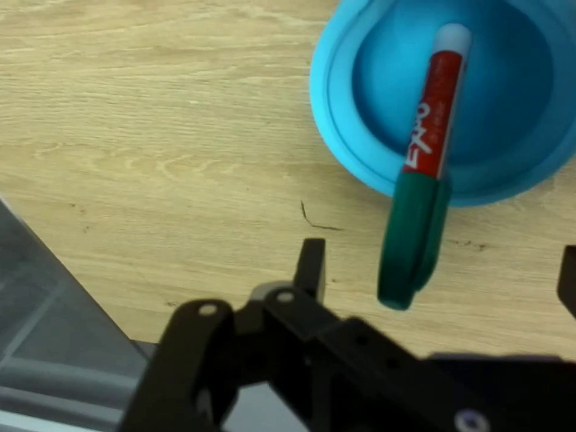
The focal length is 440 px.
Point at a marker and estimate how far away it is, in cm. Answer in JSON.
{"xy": [423, 189], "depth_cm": 15.5}
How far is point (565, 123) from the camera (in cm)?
15.5
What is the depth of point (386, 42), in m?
0.19
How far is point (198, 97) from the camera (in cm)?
26.1
